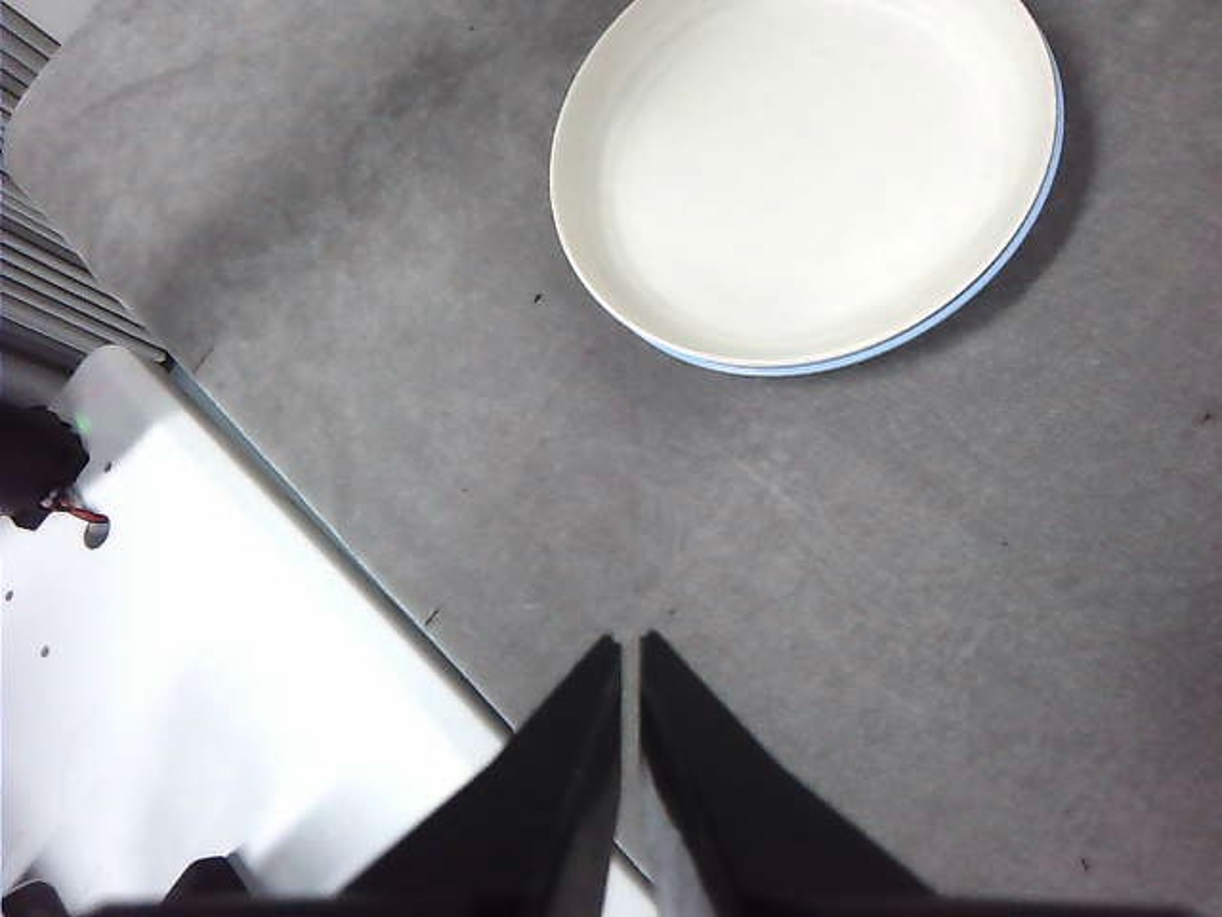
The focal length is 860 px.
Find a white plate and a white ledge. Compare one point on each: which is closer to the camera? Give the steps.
White plate: at (802, 172), depth ~ 37.4 cm
White ledge: at (174, 669), depth ~ 42.8 cm
Comparison: 37.4 < 42.8
Closer to the camera: white plate
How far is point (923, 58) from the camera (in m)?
0.365
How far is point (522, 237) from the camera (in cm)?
43.0
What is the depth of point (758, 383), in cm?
36.2
